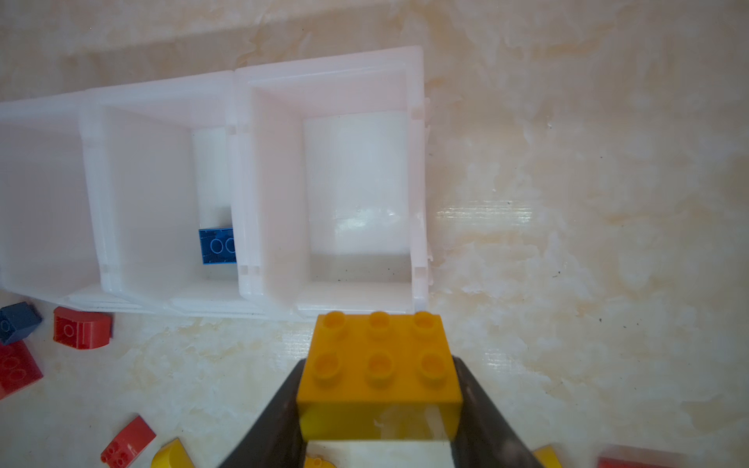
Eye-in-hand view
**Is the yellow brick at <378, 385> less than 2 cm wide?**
nope

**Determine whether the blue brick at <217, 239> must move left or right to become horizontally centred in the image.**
right

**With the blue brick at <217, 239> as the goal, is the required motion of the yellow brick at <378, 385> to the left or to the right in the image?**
left

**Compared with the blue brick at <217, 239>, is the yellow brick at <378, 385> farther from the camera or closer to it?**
closer

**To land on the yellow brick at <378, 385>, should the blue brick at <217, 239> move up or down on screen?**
down

